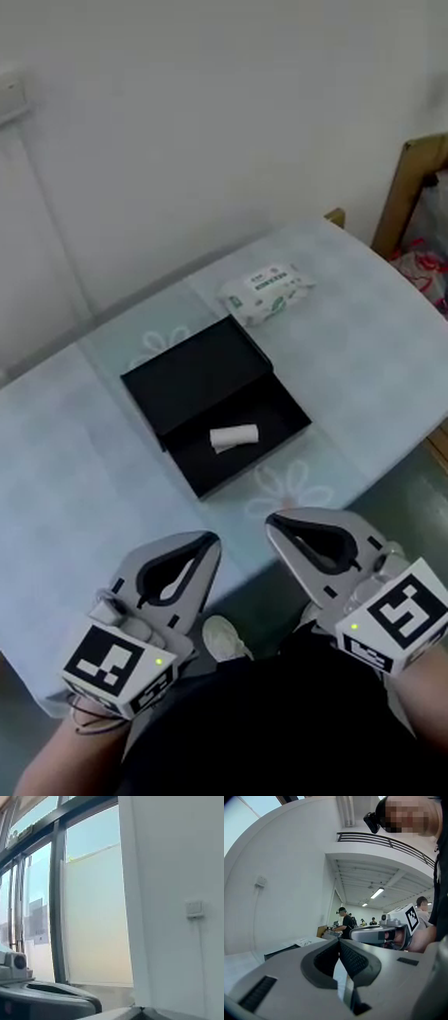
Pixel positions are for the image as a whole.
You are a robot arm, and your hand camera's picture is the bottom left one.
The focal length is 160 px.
> The spot at (x=127, y=920) — depth in metres? No need to be exact. Answer in a sentence.
Its depth is about 0.9 metres.
> Give me the depth of the spot at (x=102, y=914). I need it in metres. No need to be exact. Answer in a sentence.
I'd say 1.4 metres.
> Need depth of the spot at (x=12, y=900) from the camera. I need it in metres. No need to be exact. Answer in a sentence.
It's about 2.2 metres away.
> Need depth of the spot at (x=31, y=806) from the camera. I need it in metres. No need to be exact. Tell me briefly.
Looks like 2.6 metres.
> Where along the depth axis is the spot at (x=196, y=844), counting from the camera in metres? No need to be exact. Answer in a sentence.
That's 0.8 metres.
